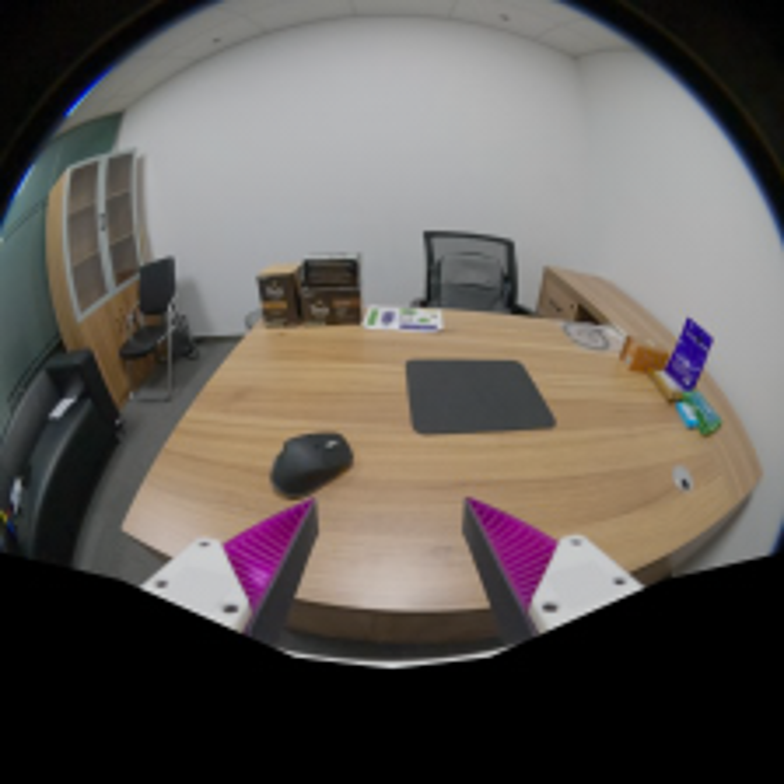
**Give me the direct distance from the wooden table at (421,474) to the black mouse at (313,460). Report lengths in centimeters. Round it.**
That's roughly 15 centimeters.

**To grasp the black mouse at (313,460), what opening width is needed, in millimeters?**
That'd be about 68 millimeters.

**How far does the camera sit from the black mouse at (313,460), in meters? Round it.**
Roughly 0.37 meters from the viewpoint.

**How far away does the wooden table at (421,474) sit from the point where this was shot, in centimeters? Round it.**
The wooden table at (421,474) sits about 41 centimeters away.

